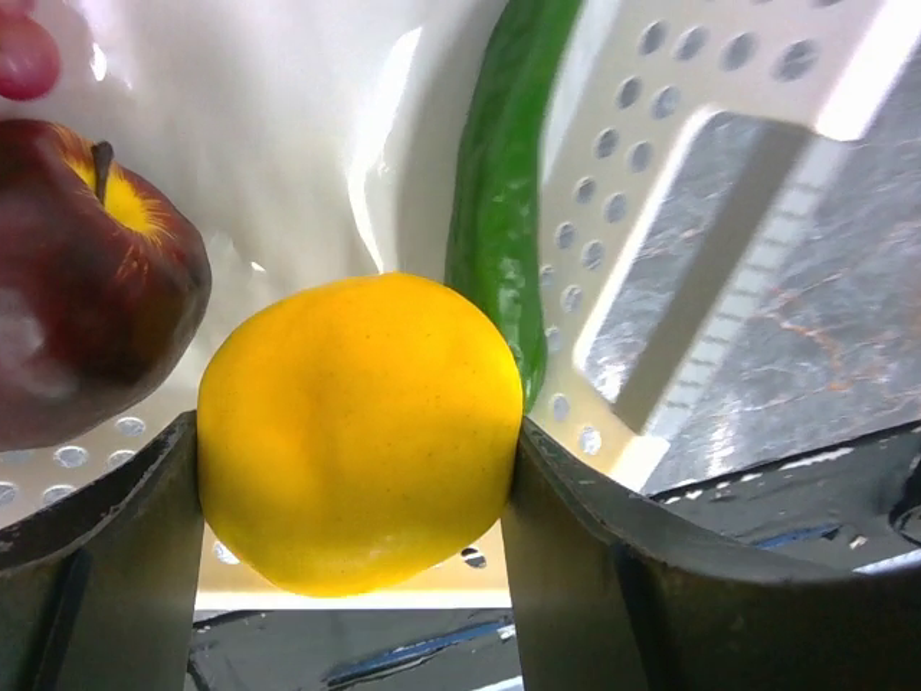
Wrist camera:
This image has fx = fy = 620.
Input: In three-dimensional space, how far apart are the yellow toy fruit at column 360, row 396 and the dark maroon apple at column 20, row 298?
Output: 6.9 cm.
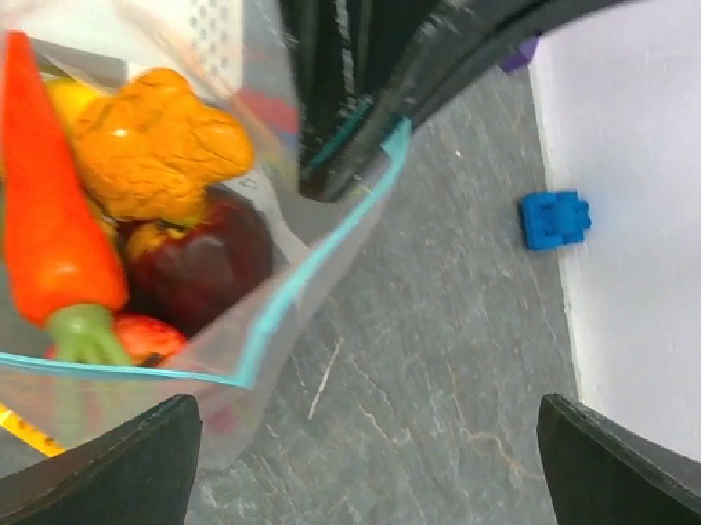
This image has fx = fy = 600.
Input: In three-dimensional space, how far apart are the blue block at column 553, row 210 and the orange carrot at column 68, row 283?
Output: 49.1 cm.
